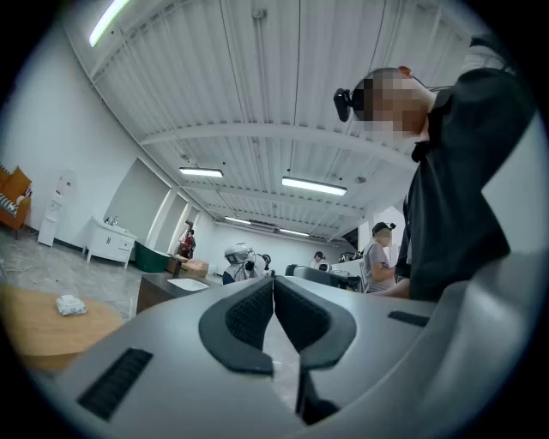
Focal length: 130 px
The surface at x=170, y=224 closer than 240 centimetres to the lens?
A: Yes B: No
B
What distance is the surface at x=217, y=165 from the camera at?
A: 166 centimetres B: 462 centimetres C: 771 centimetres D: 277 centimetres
D
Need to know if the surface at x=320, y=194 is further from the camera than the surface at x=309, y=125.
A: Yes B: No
A
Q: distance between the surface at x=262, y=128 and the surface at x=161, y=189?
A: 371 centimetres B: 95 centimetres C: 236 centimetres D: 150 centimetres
A
